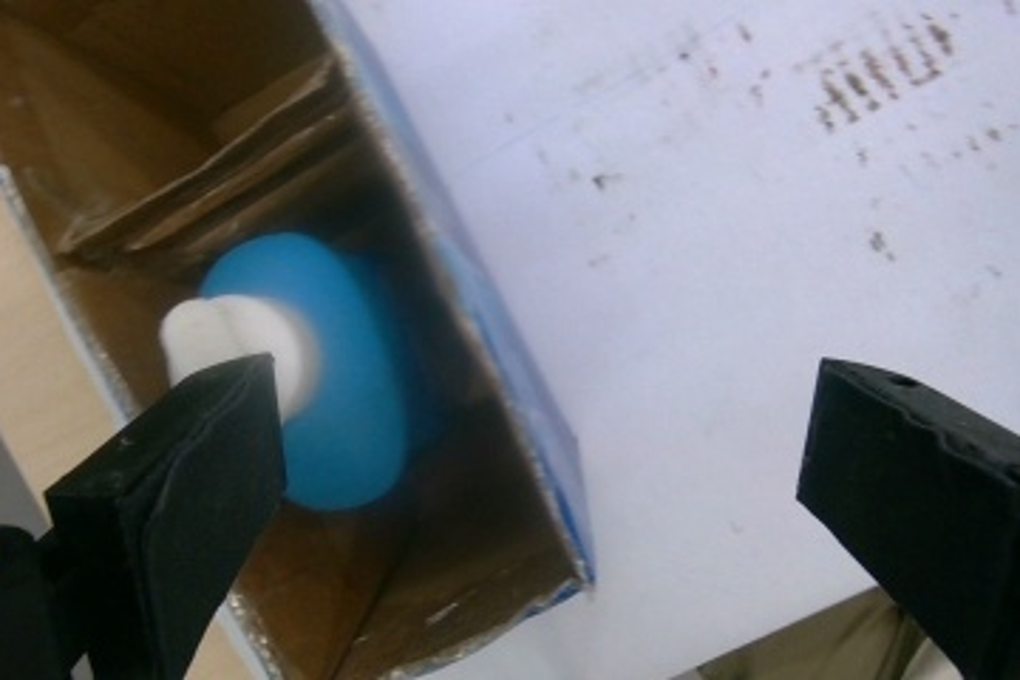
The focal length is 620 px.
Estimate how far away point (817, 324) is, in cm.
31.6
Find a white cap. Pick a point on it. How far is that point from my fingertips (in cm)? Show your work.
Where the fingertips would meet: pixel (531, 381), depth ≈ 11.4 cm
White cap: pixel (230, 327), depth ≈ 12.6 cm
Forward = object depth - fingertip depth = 12.6 - 11.4 = 1.2 cm
Right of the fingertips ≈ -6.1 cm
Down from the fingertips ≈ -1.0 cm
Total distance = sqrt(forward^2 + right^2 + down^2) = sqrt(1.2^2 + (-6.1)^2 + (-1.0)^2) = 6.3 cm
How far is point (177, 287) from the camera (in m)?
0.220
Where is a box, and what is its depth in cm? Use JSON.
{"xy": [179, 126], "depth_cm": 29.3}
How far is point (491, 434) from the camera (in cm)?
32.4
